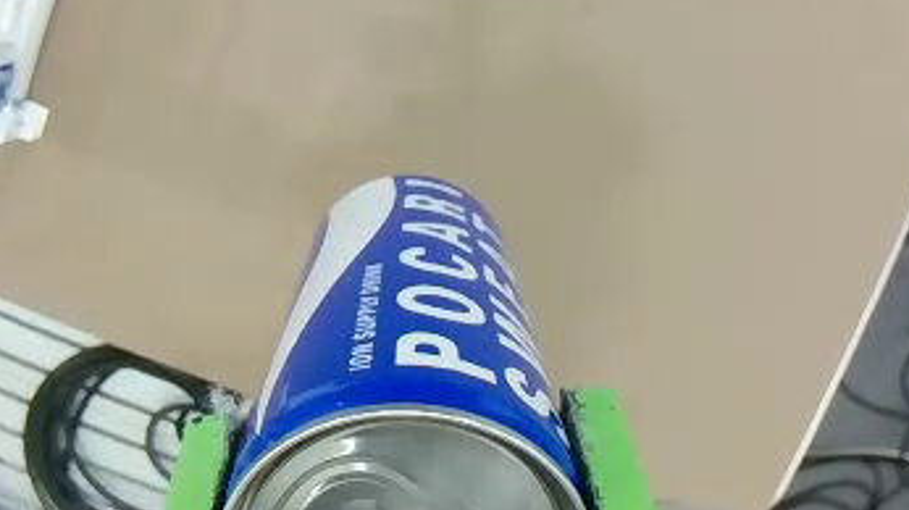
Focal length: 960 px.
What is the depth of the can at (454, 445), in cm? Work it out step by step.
Physical size ~ 4.2 cm
Edges: (240, 445), (574, 445)
Apparent size = 574 - 240 = 334 px
Distance from the camera = focal length * physical size / apparent size = 960 * 4.2 / 334 = 12.1 cm
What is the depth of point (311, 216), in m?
0.500
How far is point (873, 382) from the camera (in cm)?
160.0
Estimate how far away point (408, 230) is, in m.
0.183
